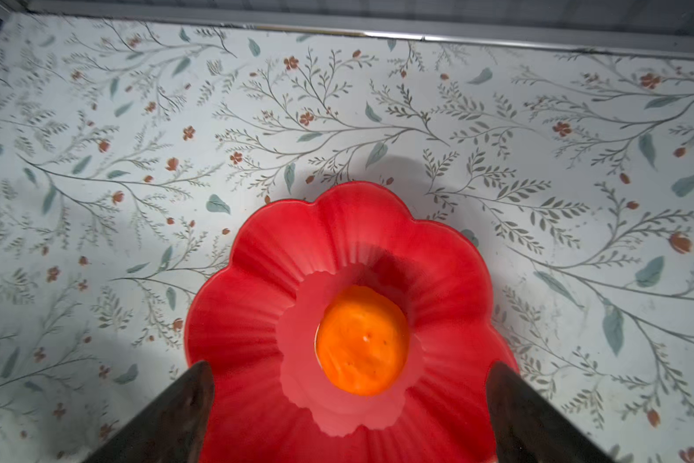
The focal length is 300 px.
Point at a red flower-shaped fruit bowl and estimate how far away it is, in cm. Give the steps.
Location: (288, 426)
Opposite edges: (185, 331), (495, 331)
Size in pixels = 495 - 185 = 310 px
Physical size ≈ 24.1 cm
Depth = focal length * physical size / size in pixels = 300 * 24.1 / 310 = 23.3 cm
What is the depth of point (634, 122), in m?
0.275
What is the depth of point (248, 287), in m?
0.266
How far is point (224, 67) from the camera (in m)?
0.371
